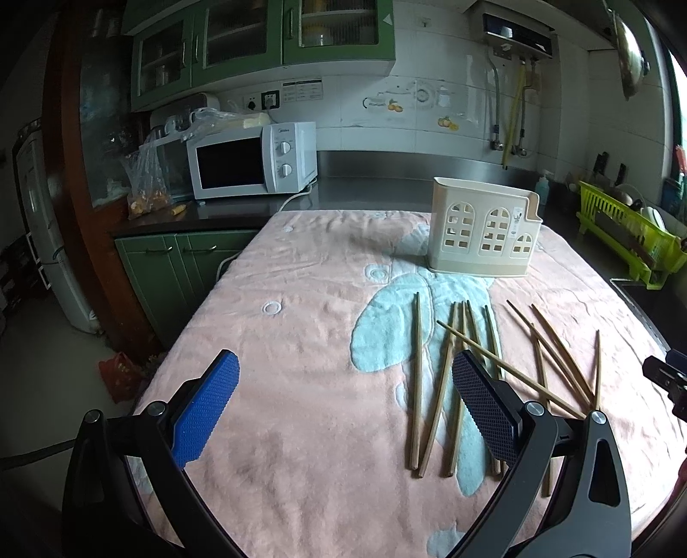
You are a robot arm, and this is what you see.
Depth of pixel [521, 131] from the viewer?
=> 89.9 cm
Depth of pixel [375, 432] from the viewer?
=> 20.0 cm
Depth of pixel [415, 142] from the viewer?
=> 103.8 cm
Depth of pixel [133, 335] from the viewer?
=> 95.8 cm
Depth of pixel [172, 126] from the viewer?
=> 84.0 cm
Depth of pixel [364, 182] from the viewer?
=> 101.8 cm
